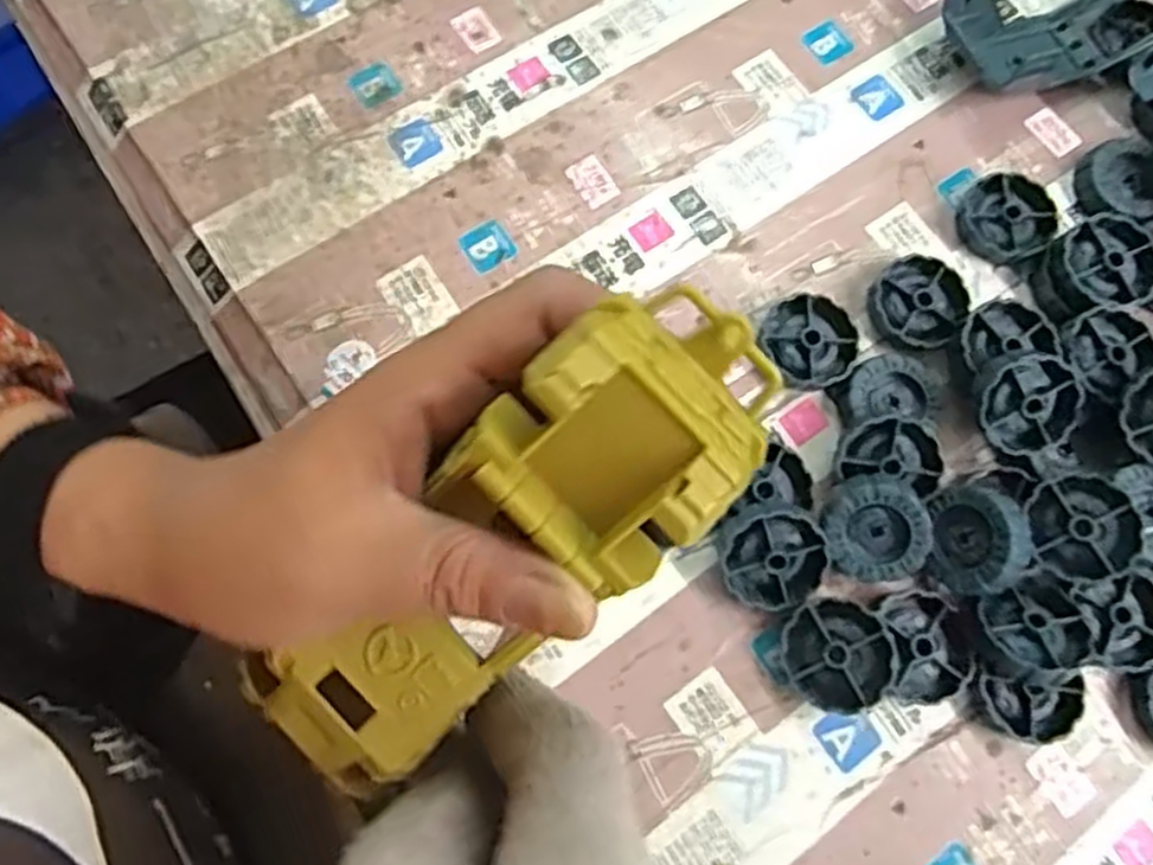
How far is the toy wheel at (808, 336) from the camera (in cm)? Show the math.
Edge pixels: (757, 338), (859, 338)
True span ≈ 4.2 cm
Apparent span = 859 - 757 = 102 px
Focal length ≈ 910 px
Depth = focal length * true span / apparent span = 910 * 4.2 / 102 = 37.5 cm
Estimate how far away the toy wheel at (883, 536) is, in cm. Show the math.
Edge pixels: (821, 528), (932, 528)
True span ≈ 4.2 cm
Apparent span = 932 - 821 = 111 px
Depth = focal length * true span / apparent span = 910 * 4.2 / 111 = 34.4 cm
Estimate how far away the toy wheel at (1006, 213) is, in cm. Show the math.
Edge pixels: (953, 219), (1059, 219)
True span ≈ 4.6 cm
Apparent span = 1059 - 953 = 106 px
Depth = focal length * true span / apparent span = 910 * 4.6 / 106 = 39.5 cm
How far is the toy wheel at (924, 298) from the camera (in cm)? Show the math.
Edge pixels: (865, 303), (969, 303)
True span ≈ 4.4 cm
Apparent span = 969 - 865 = 104 px
Depth = focal length * true span / apparent span = 910 * 4.4 / 104 = 38.5 cm
